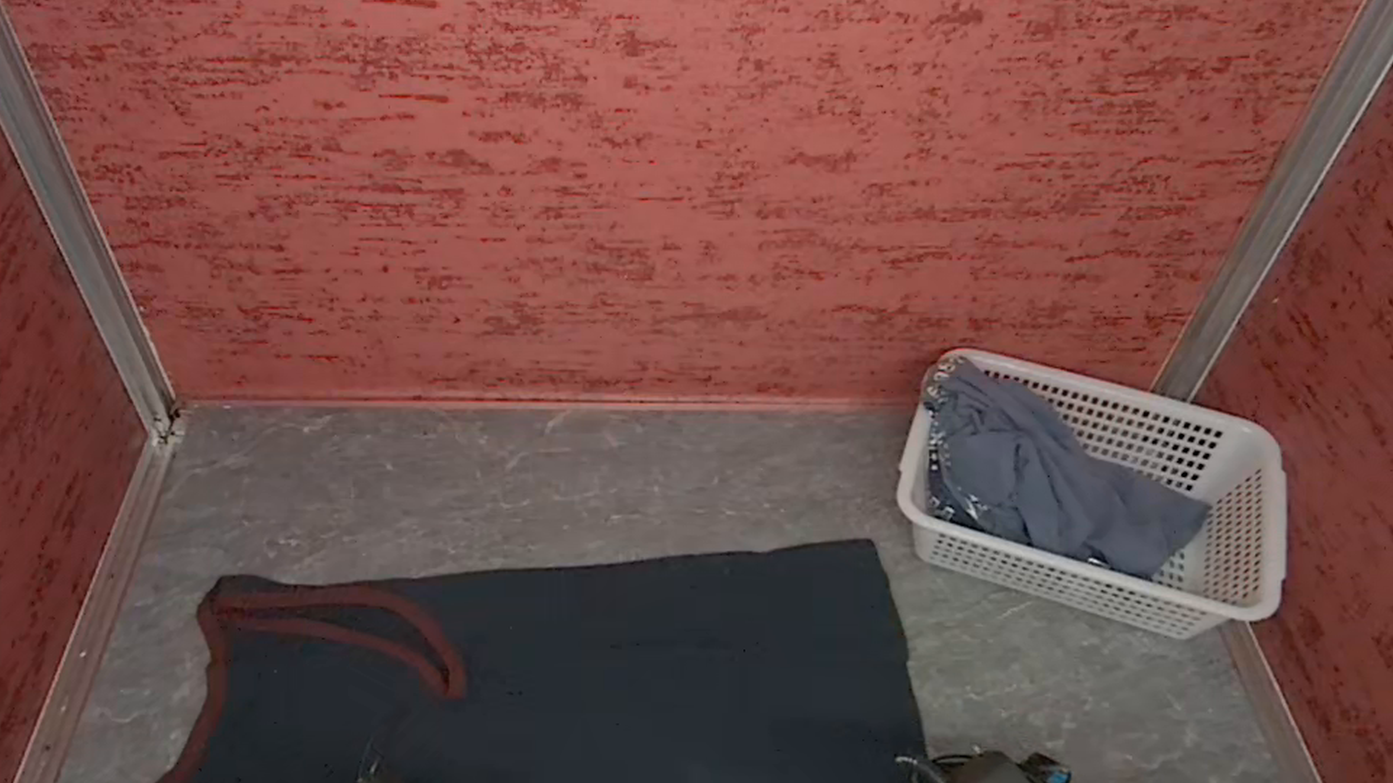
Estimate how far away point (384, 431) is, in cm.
122.4
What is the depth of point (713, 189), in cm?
104.3
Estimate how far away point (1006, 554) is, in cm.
101.1
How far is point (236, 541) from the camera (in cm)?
111.3
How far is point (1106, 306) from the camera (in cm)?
116.9
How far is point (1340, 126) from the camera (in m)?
0.978
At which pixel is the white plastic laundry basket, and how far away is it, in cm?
(1040, 486), 104.5 cm
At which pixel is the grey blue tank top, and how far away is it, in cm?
(995, 460), 103.8 cm
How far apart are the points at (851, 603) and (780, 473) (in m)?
0.188
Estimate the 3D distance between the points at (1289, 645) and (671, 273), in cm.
73.4
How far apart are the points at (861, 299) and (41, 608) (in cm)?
90.5
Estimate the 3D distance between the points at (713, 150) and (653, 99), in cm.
7.7
